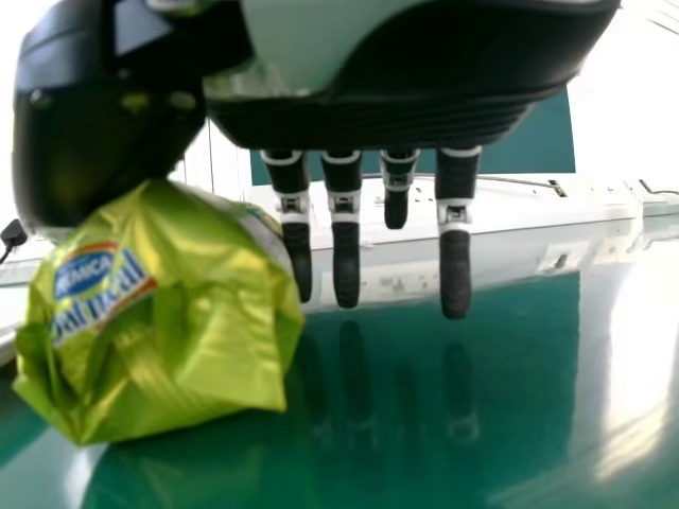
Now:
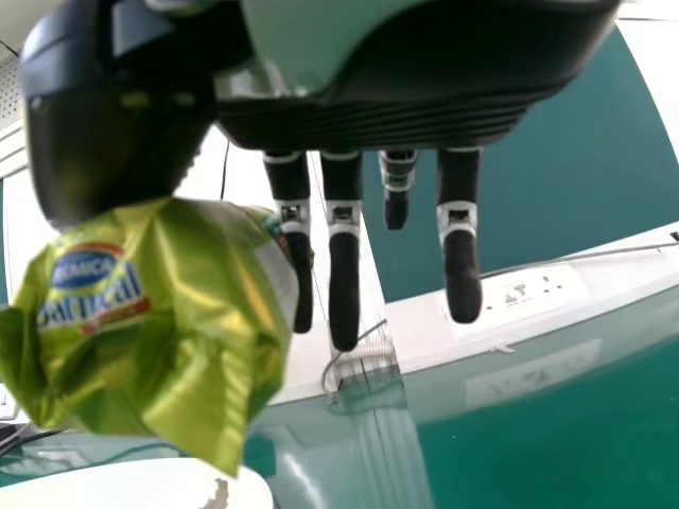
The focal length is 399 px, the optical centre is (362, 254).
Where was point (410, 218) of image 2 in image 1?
hidden
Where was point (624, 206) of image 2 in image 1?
[508, 144]
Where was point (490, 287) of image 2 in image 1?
hidden
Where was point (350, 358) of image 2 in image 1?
hidden
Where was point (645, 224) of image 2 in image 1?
[525, 166]
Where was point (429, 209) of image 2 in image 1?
hidden
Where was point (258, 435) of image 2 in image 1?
hidden
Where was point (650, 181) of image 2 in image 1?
[539, 130]
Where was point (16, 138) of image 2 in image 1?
out of view
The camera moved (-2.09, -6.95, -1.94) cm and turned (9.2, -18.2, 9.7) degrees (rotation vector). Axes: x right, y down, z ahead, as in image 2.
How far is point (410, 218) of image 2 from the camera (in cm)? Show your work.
In image 1: hidden, so can't triangulate
Estimated depth ≈ 65.5 cm
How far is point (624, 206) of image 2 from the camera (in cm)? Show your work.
In image 1: (508, 144)
Lens distortion: too large to triangulate
Estimated depth ≈ 61.7 cm
